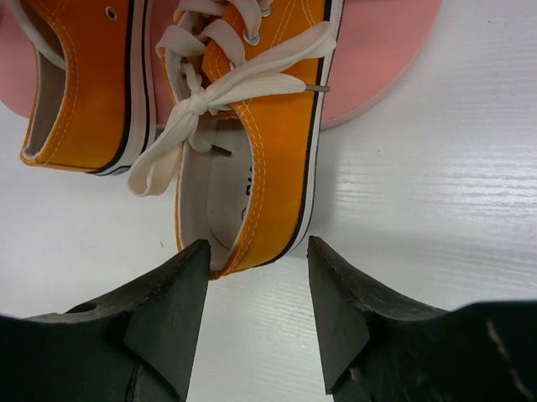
1. To centre the pink board at (383,33), which direction would be counterproductive to pan, left or right?
Left
2. In a horizontally flipped, selfie-style version of this photo, is the pink board at (383,33) on the left or right?
Left
